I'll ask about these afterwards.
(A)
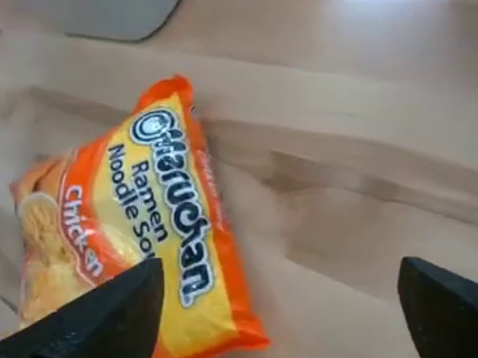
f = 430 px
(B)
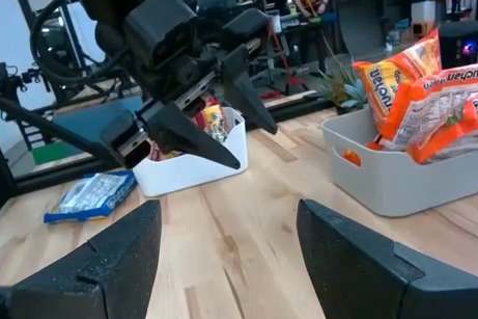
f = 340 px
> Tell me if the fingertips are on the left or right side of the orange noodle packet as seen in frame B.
left
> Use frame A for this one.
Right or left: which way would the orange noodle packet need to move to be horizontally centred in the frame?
right
